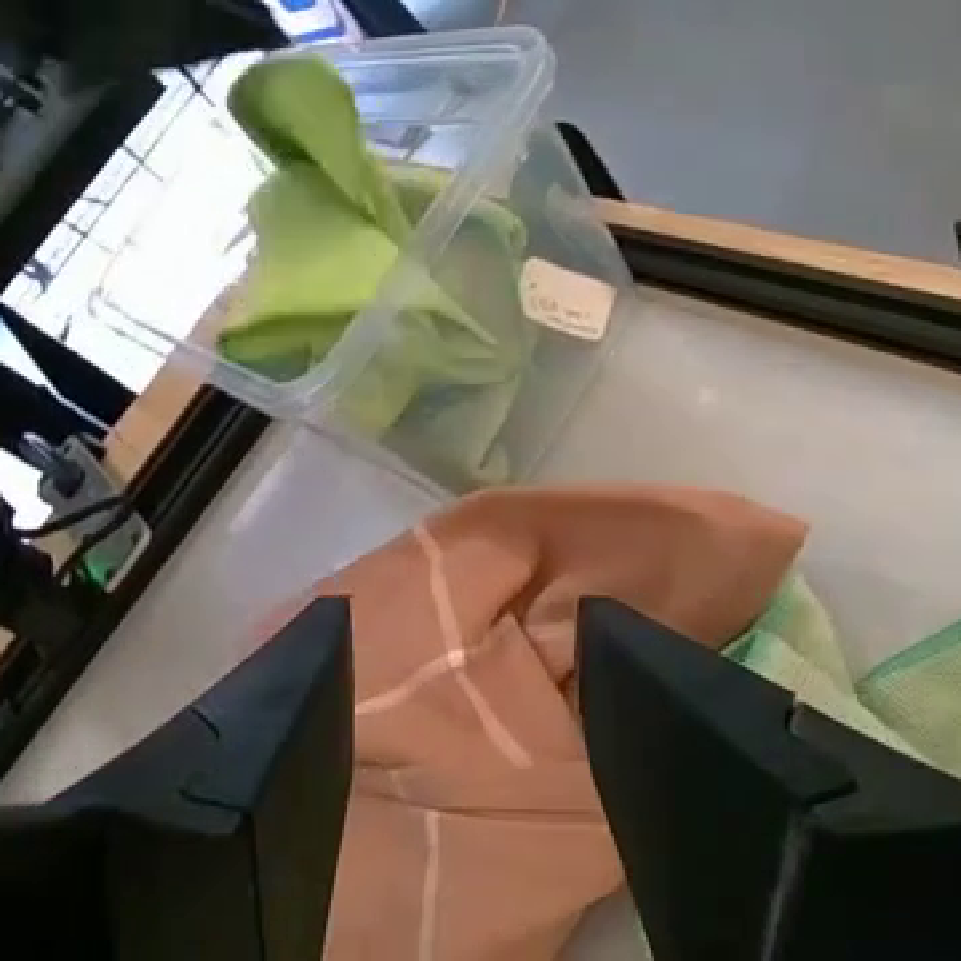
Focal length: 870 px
From the wrist camera's point of view, how high or low is the peak at pixel (318, 148) relative to the gripper's aim? (in centimetres)
=> 6.0 cm up
Need to know: does aligning with the peak at pixel (318, 148) require a leftward move of the jaws?
=> yes
How deep is the peak at pixel (318, 148) relative to the fingertips, in the gripper's pointing direction? (in centimetres)
=> 30.0 cm
